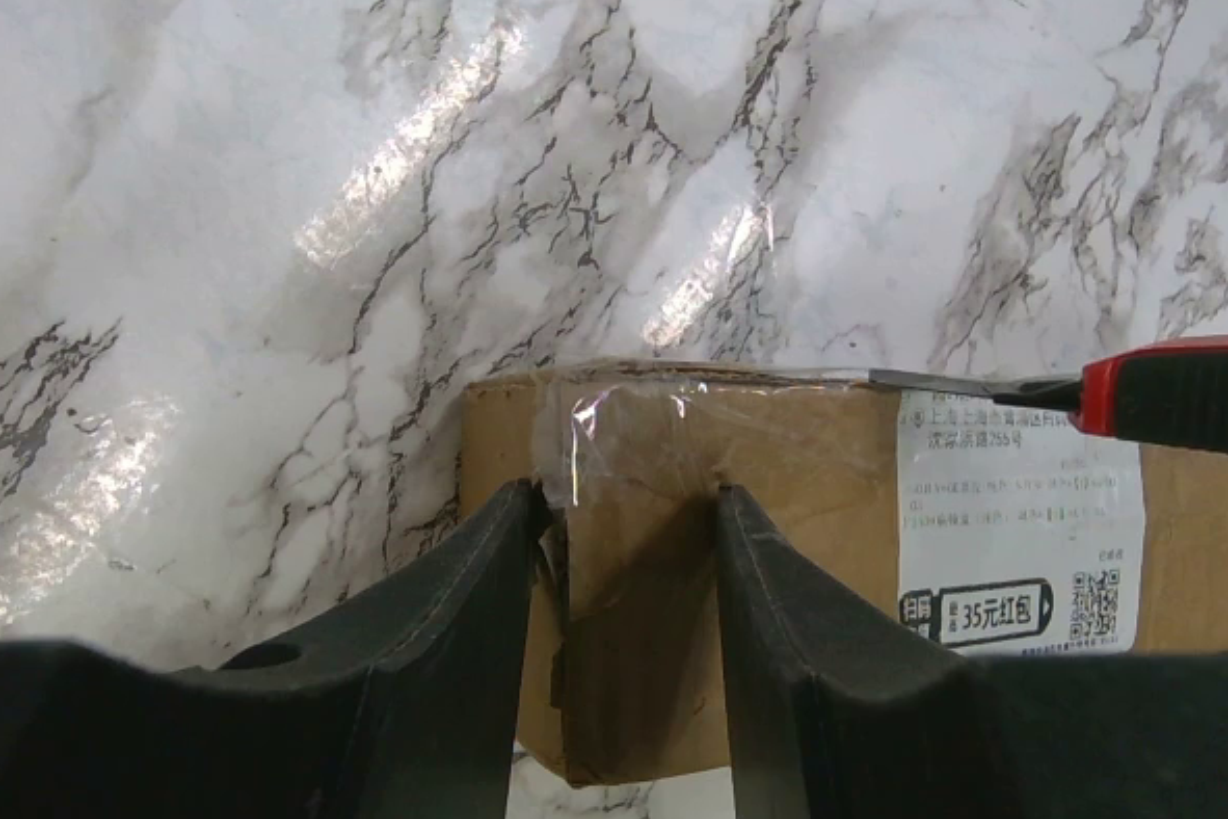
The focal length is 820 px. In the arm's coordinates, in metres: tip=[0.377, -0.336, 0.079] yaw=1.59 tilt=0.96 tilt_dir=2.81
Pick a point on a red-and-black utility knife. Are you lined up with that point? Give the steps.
Red-and-black utility knife: at (1214, 391)
Spot straight below the gripper: (623, 503)
Error right in the picture ≈ 0.065 m
Error up in the picture ≈ 0.020 m
Picture right, in the arm's axes = (cos(yaw), sin(yaw)) = (cos(1.59), sin(1.59)) = (-0.019, 1.000)
Picture up, in the arm's axes = (-sin(yaw), cos(yaw)) = (-1.000, -0.019)
Move = error right · picture right + error up · picture up = 0.065 · (-0.019, 1.000) + 0.020 · (-1.000, -0.019) = (-0.021, 0.065) m
Goal = tip + move = (0.377, -0.336) + (-0.021, 0.065) = (0.356, -0.271) m
Length of the move = √((-0.021)² + 0.065²) = 0.068 m
Lined up (within 0.02 m)? 0.068 ≥ 0.02, so no
